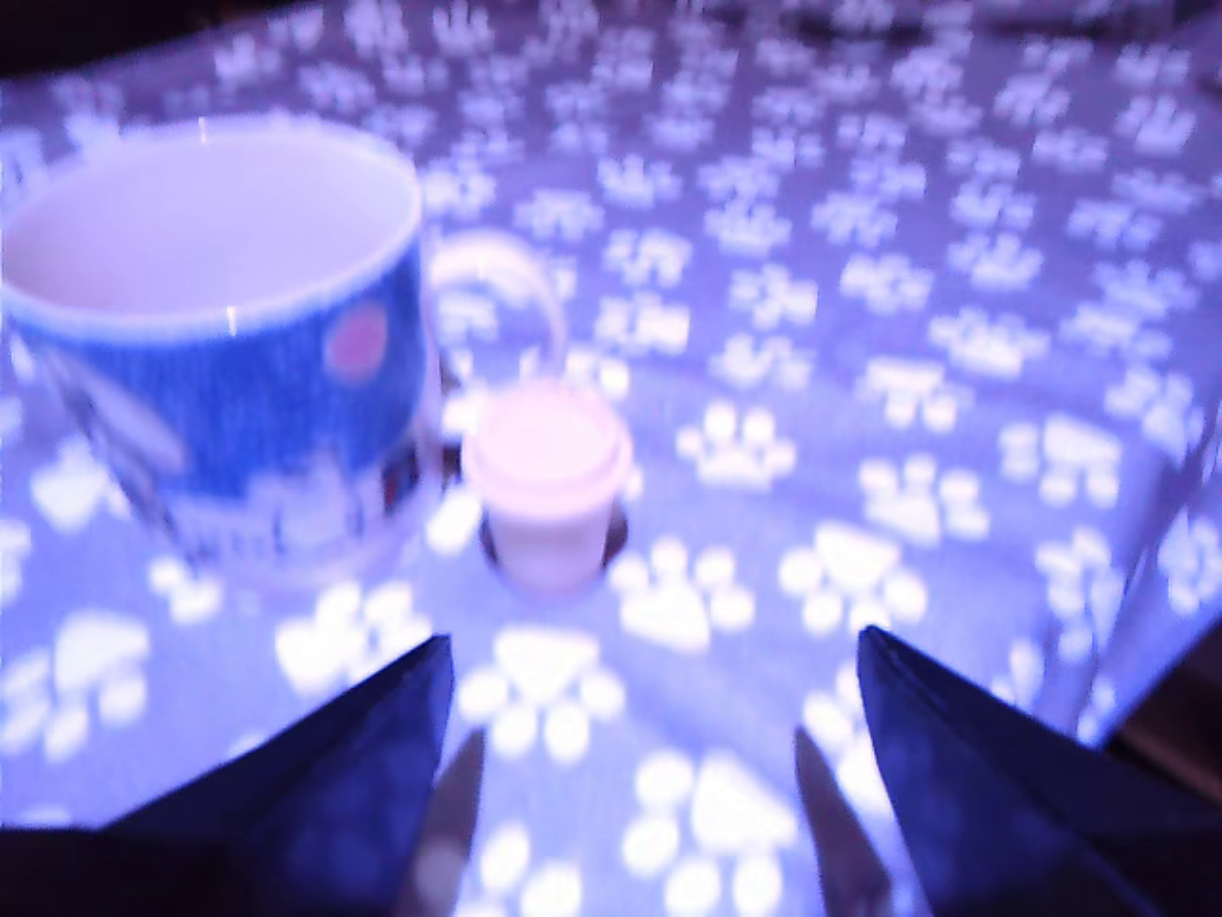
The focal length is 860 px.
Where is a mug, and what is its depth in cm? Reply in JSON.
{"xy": [222, 281], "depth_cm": 21.6}
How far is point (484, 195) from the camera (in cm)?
34.1
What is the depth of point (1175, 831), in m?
0.06
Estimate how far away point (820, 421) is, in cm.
24.9
